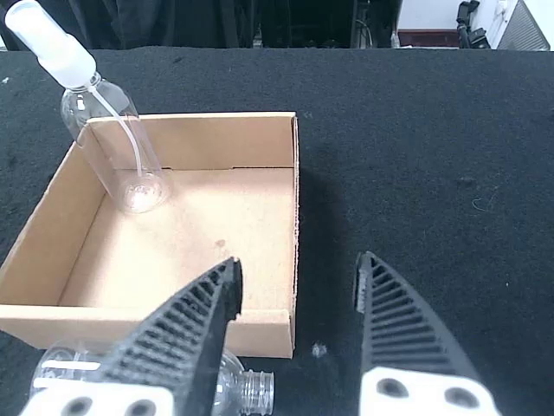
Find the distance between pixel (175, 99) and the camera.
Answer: 349 mm.
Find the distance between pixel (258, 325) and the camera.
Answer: 170 mm.
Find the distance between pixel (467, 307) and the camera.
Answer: 217 mm.
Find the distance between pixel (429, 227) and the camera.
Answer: 250 mm.
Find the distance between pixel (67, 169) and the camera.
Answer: 246 mm.
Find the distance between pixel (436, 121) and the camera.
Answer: 306 mm.
